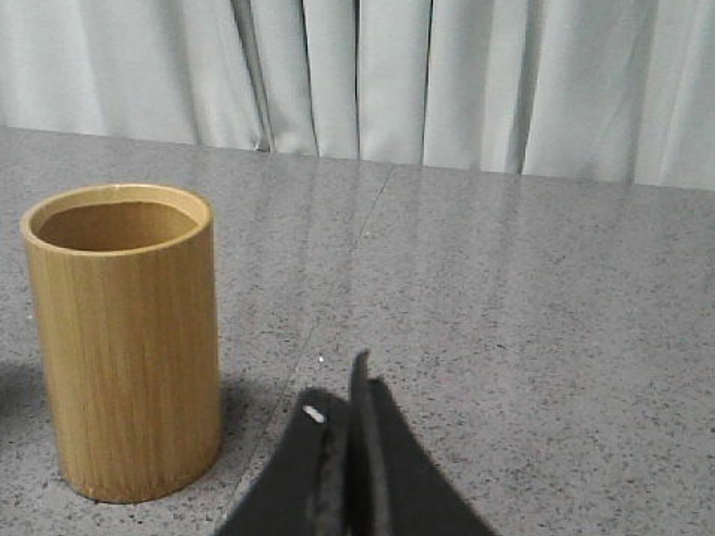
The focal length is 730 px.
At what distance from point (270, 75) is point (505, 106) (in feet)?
0.836

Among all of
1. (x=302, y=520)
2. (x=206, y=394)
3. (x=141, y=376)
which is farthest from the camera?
(x=206, y=394)

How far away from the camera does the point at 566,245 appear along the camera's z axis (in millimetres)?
634

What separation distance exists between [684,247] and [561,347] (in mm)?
222

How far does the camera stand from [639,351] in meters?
0.485

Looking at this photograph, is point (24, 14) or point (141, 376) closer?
point (141, 376)

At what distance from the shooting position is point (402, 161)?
0.820 meters

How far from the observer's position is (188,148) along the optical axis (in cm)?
84.4

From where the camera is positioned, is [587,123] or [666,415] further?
[587,123]

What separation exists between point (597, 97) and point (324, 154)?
11.63 inches

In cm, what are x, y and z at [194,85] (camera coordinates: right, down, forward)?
(-18.9, -21.1, 84.0)

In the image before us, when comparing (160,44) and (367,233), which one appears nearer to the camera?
(367,233)

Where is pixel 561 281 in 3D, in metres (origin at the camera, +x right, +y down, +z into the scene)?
(0.157, 0.010, 0.573)

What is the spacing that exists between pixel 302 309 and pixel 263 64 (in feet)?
1.248

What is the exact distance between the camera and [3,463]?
0.366 m

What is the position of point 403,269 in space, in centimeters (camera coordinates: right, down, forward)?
(3.6, 0.1, 58.1)

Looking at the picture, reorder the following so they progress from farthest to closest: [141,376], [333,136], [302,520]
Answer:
[333,136]
[141,376]
[302,520]

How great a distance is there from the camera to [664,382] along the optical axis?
1.492 ft

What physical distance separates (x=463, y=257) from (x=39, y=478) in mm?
363

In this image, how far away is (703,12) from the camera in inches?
27.46

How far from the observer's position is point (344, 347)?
47.5 cm

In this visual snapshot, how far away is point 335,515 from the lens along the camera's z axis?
0.083m

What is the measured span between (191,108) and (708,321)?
589mm
